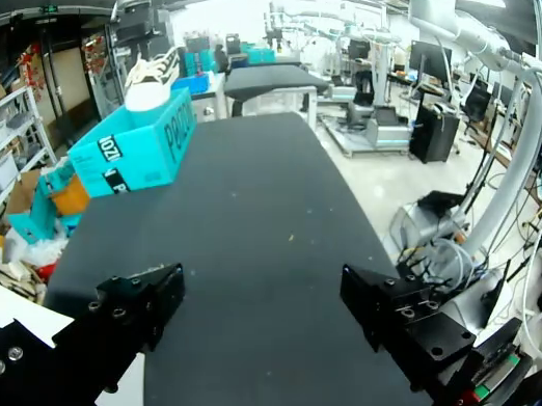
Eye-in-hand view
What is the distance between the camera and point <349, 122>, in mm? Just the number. 2232
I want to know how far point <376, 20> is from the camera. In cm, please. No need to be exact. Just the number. 120
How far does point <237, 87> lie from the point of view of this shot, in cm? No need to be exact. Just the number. 129
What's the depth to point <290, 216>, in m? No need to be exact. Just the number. 0.41
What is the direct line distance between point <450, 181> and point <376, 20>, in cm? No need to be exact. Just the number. 160
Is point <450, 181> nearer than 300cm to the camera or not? yes
